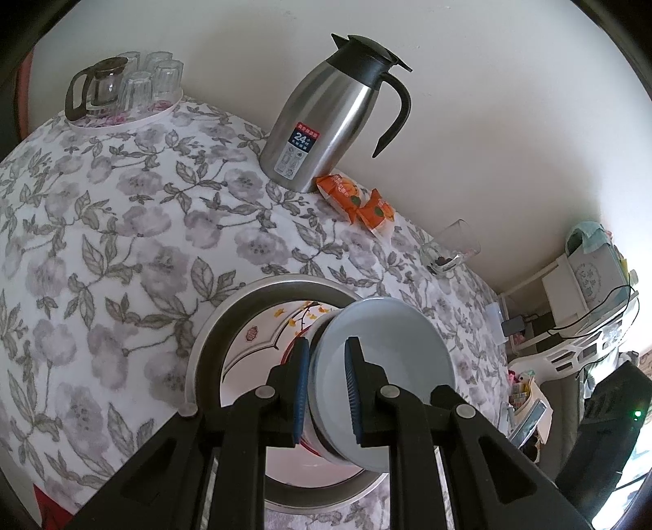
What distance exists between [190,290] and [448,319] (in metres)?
0.453

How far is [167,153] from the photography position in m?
0.301

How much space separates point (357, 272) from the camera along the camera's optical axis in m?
0.385

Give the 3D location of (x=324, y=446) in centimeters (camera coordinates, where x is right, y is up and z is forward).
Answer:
(-0.1, -8.3, 10.5)

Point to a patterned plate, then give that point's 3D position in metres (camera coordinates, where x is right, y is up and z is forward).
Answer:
(261, 343), at (-0.059, -0.058, 0.221)

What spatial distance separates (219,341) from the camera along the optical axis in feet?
0.600

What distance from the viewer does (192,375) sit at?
0.158m

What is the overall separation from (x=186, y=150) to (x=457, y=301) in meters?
0.617

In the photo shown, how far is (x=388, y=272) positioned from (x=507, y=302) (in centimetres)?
58.2

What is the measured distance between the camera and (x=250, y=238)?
31.4 centimetres

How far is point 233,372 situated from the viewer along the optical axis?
18.7cm

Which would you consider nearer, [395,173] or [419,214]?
[395,173]

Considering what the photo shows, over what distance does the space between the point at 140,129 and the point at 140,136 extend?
2.6 cm

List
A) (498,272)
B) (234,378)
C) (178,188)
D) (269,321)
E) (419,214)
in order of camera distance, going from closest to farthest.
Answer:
1. (234,378)
2. (269,321)
3. (178,188)
4. (419,214)
5. (498,272)

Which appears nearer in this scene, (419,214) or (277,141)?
(277,141)

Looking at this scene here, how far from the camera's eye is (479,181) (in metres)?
0.470

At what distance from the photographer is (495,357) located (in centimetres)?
51.1

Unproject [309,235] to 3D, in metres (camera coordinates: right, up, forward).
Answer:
(-0.023, 0.065, 0.360)
